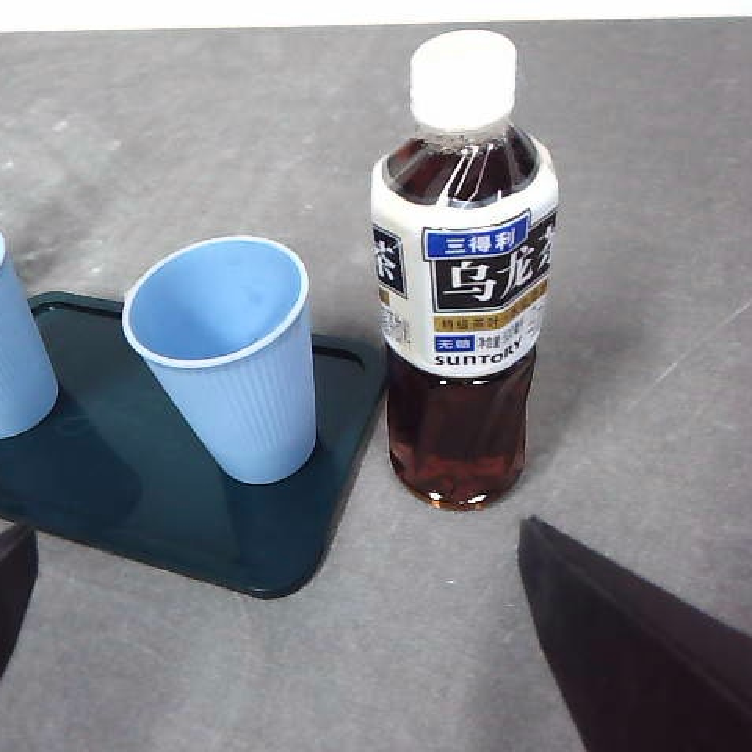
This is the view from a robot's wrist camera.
1. How far is the tray at pixel column 124, row 502 in front of your fingers, counting only the direction they point? (in metres) Tell me briefly.
The tray at pixel column 124, row 502 is 0.216 meters ahead.
